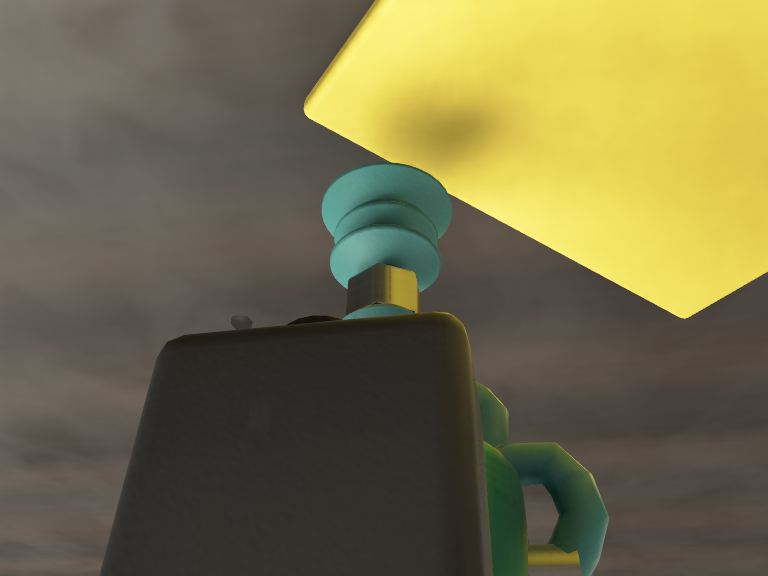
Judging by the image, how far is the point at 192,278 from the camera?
0.633 feet

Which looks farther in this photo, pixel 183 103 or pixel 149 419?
pixel 183 103

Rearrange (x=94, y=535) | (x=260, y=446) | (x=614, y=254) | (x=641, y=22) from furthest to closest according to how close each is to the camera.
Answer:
1. (x=94, y=535)
2. (x=614, y=254)
3. (x=641, y=22)
4. (x=260, y=446)

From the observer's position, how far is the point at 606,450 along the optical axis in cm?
26.6

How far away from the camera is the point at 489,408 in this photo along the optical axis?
10.2cm

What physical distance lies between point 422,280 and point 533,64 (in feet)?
0.151

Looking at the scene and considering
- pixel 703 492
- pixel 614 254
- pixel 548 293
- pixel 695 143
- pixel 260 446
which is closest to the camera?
pixel 260 446

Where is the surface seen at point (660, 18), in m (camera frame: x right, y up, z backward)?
(0.049, 0.047, -0.124)

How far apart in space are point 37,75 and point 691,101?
131 mm

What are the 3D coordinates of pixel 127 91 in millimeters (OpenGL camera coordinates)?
(-53, 41, -146)

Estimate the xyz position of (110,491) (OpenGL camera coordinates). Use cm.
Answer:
(-12.0, -8.9, -30.9)

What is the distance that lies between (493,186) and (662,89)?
39 millimetres

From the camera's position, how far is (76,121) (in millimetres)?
152

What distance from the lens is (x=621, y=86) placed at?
135 mm

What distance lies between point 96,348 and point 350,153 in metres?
0.115

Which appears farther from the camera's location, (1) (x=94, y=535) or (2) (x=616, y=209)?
(1) (x=94, y=535)

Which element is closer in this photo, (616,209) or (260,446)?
(260,446)

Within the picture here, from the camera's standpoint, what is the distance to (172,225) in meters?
0.177

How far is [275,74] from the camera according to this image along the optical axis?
0.465 feet

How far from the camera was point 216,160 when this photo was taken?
0.524ft

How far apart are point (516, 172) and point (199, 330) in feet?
0.361

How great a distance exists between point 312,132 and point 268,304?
6.4cm

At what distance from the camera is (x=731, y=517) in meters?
0.313
